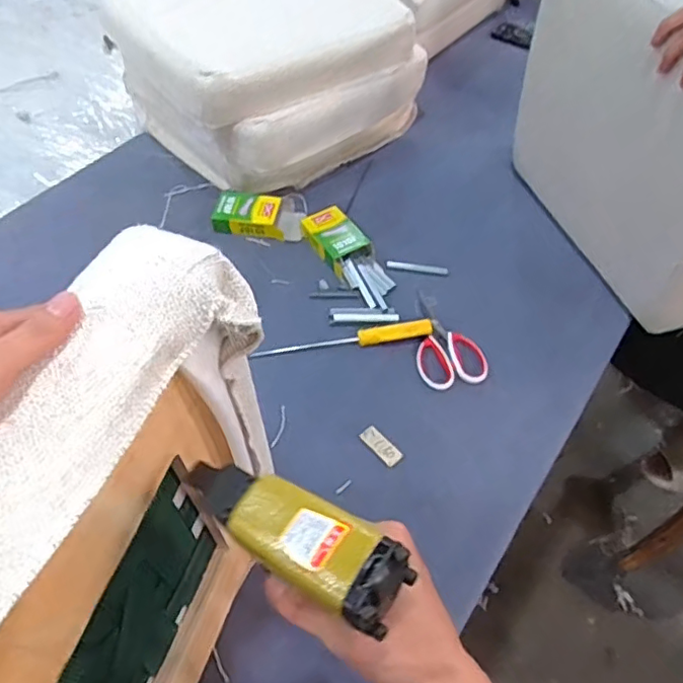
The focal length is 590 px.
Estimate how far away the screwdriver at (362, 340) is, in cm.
88.2
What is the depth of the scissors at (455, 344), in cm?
90.6
